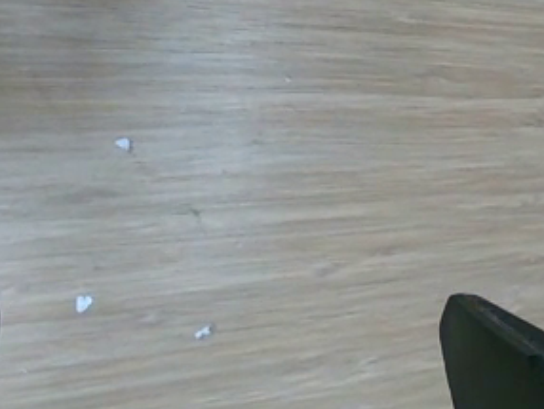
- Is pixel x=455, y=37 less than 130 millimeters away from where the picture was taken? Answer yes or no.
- no
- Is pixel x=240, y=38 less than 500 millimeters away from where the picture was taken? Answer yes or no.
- yes
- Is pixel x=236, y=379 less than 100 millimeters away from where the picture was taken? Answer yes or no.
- no
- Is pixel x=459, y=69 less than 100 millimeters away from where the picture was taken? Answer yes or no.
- no
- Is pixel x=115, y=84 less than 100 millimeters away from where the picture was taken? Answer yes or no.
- no
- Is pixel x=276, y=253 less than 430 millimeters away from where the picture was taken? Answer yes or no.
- yes
